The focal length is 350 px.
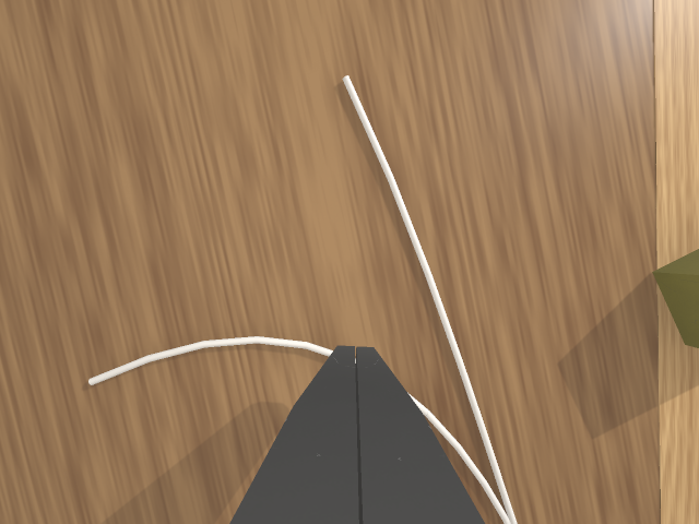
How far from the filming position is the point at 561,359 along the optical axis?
19.0 cm

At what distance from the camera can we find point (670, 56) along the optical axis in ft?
0.61

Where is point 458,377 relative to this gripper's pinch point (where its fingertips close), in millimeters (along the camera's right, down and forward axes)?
(55, 20, 28)

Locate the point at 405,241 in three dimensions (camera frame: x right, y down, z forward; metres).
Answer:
(0.029, -0.011, 0.185)

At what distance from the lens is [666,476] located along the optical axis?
0.19 metres

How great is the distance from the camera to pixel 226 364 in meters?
0.18

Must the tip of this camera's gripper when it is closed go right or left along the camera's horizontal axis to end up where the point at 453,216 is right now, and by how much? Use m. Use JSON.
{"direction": "right", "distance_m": 0.052}

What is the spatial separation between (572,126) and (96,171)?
24.5cm

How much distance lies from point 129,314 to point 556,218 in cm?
22.7

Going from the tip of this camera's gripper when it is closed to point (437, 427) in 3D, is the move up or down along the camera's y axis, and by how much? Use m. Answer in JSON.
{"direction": "down", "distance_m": 0.046}

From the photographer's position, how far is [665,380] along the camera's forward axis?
19.2 cm

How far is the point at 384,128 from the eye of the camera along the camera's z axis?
18.2cm

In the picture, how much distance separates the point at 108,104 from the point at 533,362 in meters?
0.26

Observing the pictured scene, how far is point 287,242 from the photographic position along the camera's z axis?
0.18 m

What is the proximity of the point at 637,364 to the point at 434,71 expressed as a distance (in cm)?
19.0

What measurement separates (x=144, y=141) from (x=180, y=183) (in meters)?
0.03

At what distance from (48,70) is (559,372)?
30.4 cm

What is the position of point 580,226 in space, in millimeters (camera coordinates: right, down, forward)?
(122, -19, 188)

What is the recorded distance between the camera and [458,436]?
7.43 inches

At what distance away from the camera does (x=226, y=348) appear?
18.3cm

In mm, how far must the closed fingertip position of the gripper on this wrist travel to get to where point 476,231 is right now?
89

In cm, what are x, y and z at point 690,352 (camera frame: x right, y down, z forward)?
(18.4, 4.9, 19.2)
